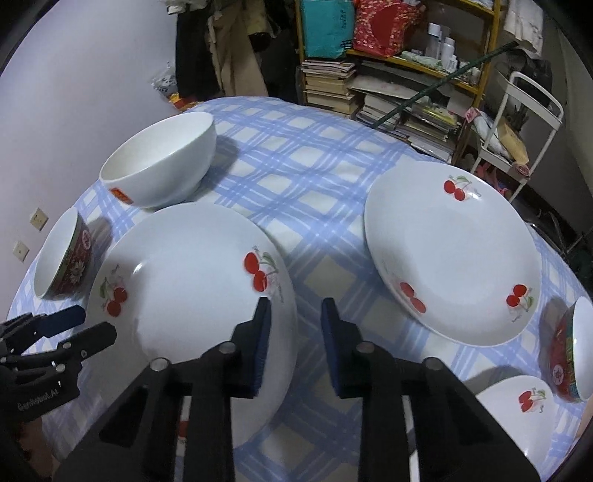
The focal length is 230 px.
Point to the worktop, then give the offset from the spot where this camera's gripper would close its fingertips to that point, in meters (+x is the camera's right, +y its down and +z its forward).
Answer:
(297, 178), offset (0.000, -0.102, 0.088)

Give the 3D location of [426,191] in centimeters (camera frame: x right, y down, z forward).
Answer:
(13.4, -5.6, 20.4)

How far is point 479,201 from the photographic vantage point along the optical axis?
0.611ft

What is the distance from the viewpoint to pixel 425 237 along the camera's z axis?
0.587 ft

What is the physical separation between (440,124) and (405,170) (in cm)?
69.5

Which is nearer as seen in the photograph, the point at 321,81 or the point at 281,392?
the point at 281,392

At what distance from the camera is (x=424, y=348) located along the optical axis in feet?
0.423

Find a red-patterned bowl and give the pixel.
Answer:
[571,349]

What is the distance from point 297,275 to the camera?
16.2cm

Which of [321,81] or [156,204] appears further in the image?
[321,81]

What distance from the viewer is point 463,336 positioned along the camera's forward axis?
0.375 ft

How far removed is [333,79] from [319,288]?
0.857m

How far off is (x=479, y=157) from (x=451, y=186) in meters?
0.503

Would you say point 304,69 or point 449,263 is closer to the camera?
point 449,263

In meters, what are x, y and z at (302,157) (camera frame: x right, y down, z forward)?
(0.007, -0.095, 0.235)

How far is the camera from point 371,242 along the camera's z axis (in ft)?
0.507

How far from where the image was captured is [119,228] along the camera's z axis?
201 mm

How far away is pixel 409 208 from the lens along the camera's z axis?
195mm

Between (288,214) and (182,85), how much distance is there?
3.140 feet
